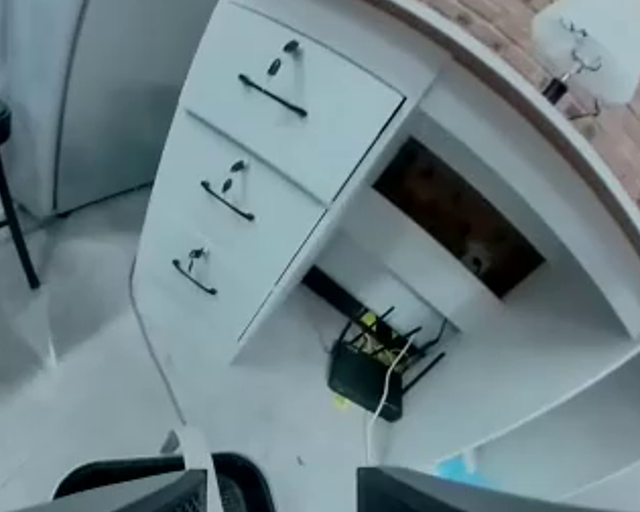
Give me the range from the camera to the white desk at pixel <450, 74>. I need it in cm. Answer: 36 centimetres
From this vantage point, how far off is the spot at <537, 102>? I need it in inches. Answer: 12 inches
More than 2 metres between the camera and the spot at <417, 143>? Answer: no
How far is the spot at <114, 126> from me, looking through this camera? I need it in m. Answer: 0.72 metres
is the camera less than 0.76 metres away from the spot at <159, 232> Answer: yes
